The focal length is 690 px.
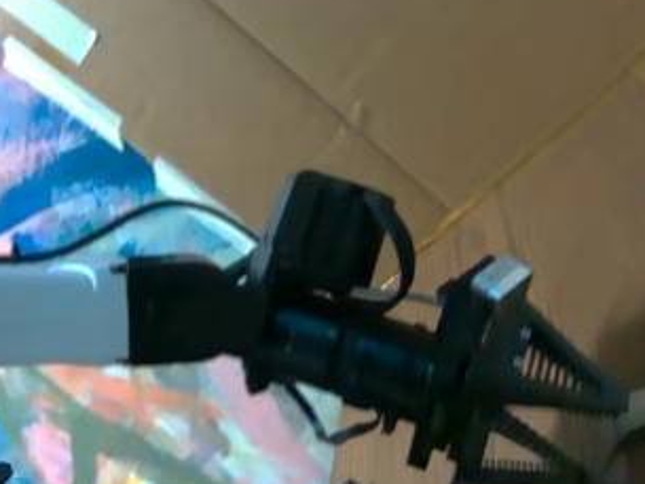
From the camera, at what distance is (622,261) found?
1.692 ft

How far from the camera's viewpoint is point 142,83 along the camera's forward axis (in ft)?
2.774

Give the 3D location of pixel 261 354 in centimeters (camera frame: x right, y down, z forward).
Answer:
(-3.4, 6.2, 38.2)

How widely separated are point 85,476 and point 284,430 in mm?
391

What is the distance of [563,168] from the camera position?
0.704 meters

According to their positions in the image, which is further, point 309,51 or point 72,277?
point 309,51

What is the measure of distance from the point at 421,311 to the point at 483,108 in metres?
0.258

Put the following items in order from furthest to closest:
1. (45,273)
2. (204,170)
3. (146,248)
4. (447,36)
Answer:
(146,248)
(204,170)
(447,36)
(45,273)

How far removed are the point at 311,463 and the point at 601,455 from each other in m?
0.758

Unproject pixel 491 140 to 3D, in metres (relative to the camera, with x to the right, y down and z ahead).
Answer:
(0.196, -0.117, 0.796)

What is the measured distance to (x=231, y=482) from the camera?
1.152 m

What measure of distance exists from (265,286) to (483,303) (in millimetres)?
118

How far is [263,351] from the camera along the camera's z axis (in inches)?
15.04

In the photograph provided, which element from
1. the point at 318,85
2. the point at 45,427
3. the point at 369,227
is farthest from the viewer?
the point at 45,427

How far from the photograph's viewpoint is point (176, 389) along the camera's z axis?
3.547 ft

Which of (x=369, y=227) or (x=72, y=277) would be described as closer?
(x=72, y=277)

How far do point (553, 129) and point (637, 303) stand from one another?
0.351 m

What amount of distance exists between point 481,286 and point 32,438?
3.388ft

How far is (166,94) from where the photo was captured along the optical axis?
2.782 ft

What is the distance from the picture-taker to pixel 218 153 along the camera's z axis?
0.872 m

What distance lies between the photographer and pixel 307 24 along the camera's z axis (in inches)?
30.45

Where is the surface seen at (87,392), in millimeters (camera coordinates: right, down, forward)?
(-381, 244, 1112)

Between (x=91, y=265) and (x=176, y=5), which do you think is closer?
(x=91, y=265)
